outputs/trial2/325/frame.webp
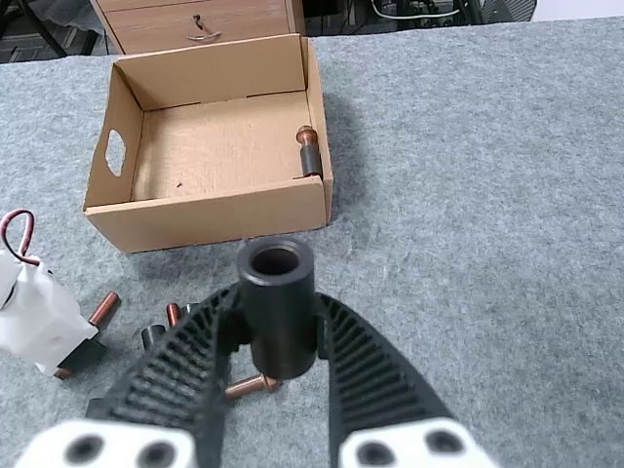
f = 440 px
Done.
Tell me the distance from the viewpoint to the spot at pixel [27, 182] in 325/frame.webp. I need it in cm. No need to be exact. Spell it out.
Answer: Forty-five centimetres.
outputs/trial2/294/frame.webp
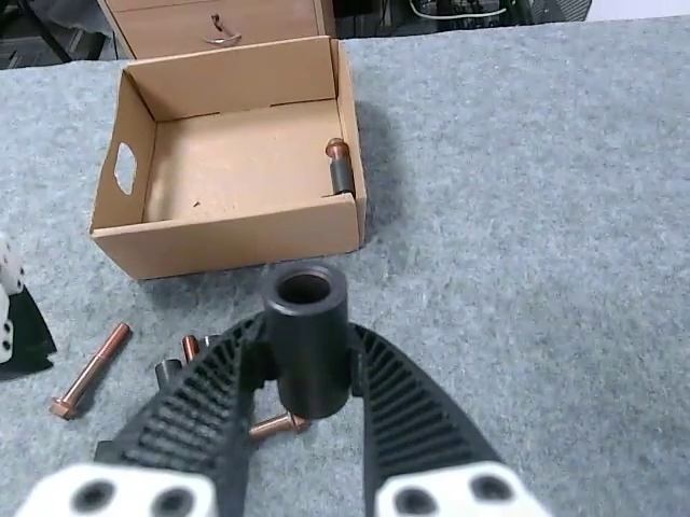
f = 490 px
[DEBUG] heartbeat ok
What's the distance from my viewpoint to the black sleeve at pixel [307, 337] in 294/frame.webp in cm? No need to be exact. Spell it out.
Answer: Eleven centimetres.
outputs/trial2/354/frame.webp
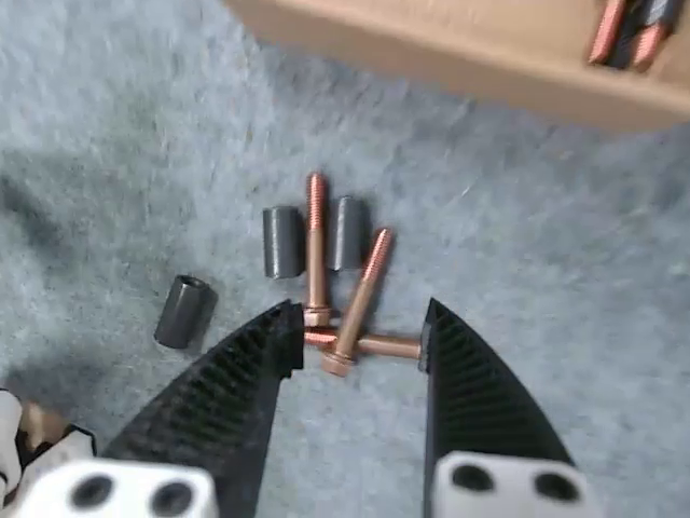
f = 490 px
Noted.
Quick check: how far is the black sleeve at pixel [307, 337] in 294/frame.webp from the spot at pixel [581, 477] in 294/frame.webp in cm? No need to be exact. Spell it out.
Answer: Twenty-six centimetres.
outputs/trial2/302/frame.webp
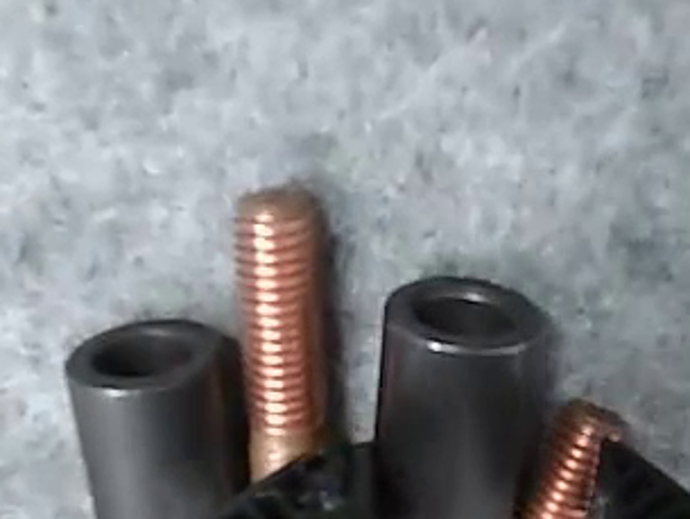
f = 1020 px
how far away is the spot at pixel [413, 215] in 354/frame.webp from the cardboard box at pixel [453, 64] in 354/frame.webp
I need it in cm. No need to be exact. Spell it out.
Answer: Seven centimetres.
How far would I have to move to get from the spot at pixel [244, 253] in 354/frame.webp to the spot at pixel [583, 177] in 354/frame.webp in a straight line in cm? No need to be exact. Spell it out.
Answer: Seventeen centimetres.
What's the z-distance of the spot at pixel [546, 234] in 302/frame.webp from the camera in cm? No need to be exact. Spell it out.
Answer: Eleven centimetres.
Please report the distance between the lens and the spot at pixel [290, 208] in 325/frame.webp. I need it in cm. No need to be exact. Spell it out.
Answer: Thirty-five centimetres.
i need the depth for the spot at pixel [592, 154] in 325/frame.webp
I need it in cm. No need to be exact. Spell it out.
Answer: Thirty-nine centimetres.
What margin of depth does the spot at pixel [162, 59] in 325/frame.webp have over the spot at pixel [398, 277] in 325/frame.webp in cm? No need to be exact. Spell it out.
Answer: Seven centimetres.
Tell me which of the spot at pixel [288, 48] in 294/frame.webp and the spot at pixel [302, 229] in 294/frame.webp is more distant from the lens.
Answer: The spot at pixel [288, 48] in 294/frame.webp.
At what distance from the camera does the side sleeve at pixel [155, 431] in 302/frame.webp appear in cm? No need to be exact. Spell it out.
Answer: Eleven centimetres.
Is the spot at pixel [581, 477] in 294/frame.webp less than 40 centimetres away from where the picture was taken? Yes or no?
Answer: Yes.
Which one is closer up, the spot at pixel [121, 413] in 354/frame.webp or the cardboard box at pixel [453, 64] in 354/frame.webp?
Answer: The cardboard box at pixel [453, 64] in 354/frame.webp.
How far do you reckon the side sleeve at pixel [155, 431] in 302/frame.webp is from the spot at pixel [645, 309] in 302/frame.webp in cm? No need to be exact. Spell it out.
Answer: Six centimetres.
